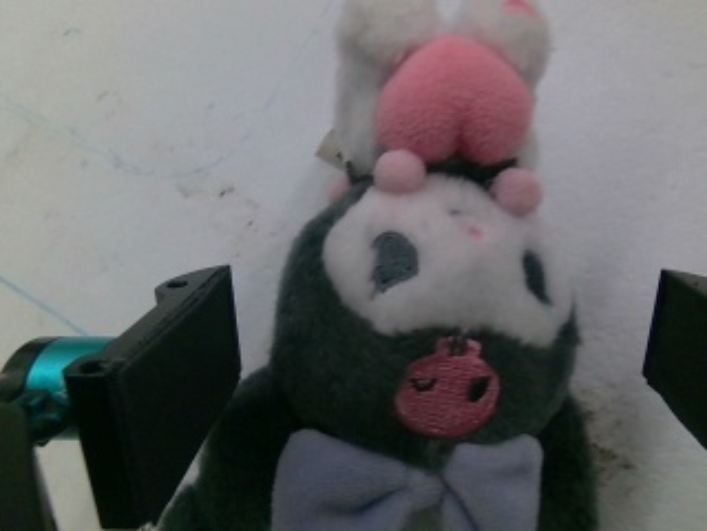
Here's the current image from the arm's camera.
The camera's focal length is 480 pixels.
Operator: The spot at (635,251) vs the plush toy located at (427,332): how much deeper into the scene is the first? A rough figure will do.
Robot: About 45 mm.
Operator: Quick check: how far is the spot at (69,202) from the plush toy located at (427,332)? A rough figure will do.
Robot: Close to 149 mm.
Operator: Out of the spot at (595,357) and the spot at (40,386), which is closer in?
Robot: The spot at (40,386) is in front.
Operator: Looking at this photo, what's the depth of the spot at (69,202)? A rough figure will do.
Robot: Estimated at 174 mm.
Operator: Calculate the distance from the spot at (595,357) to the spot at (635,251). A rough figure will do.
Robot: 31 mm or so.
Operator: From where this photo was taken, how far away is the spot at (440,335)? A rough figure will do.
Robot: It's roughly 79 mm from the lens.
